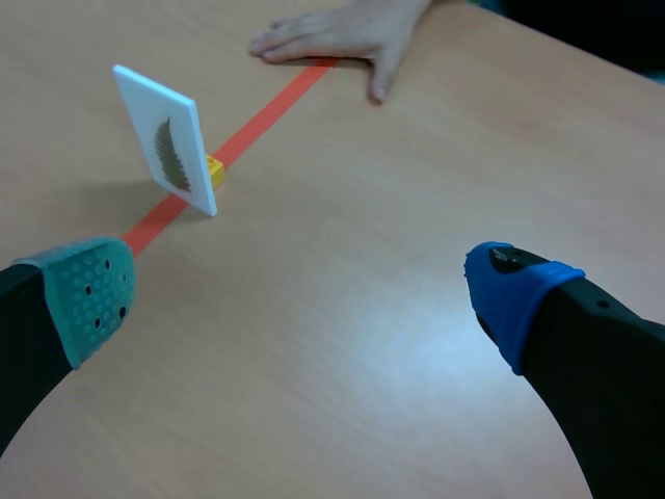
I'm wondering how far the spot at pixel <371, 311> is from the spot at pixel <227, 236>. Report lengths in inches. 5 in
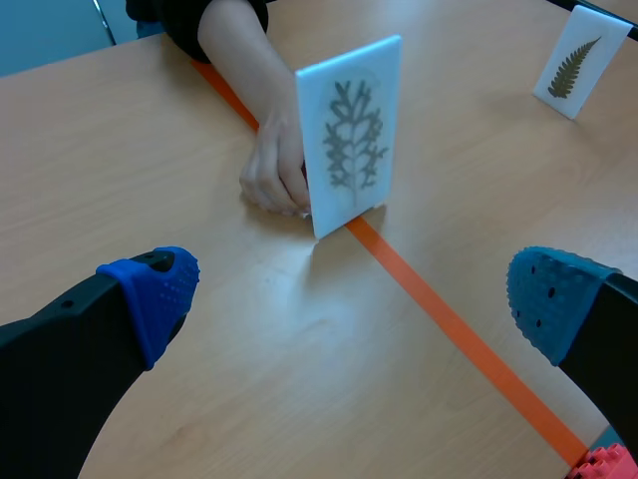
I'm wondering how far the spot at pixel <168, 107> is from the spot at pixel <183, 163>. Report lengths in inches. 4 in
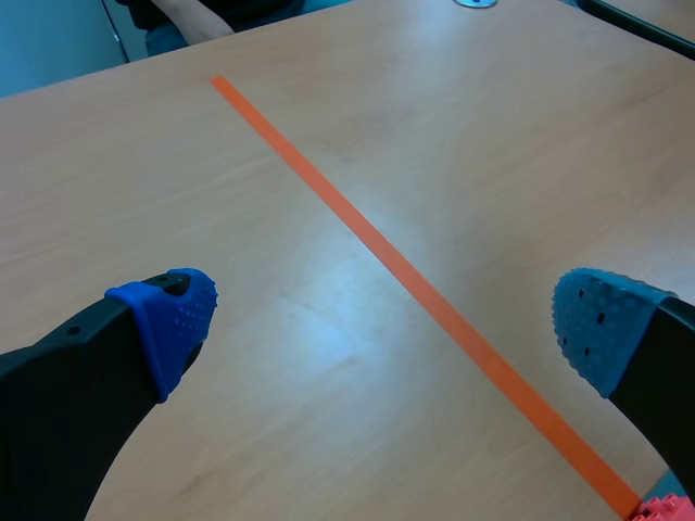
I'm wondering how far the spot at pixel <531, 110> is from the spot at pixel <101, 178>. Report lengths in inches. 19 in
